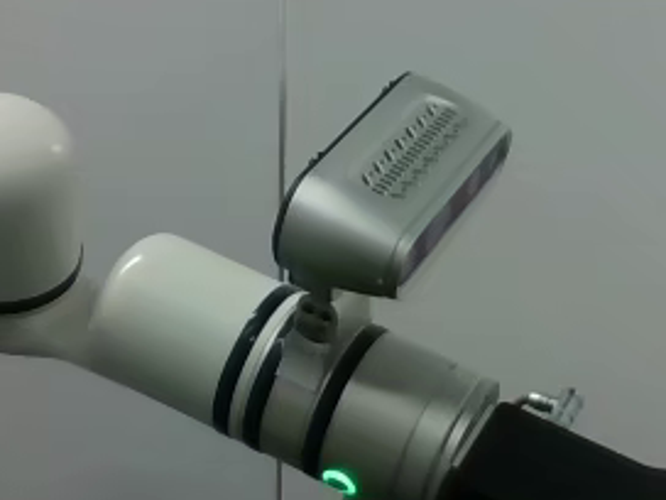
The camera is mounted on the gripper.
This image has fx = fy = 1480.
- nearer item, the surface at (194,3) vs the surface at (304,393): The surface at (304,393).
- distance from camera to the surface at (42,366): 82 cm.
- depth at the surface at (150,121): 83 cm.
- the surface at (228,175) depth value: 84 cm.
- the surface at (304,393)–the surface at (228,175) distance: 33 cm.
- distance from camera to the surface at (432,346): 85 cm.
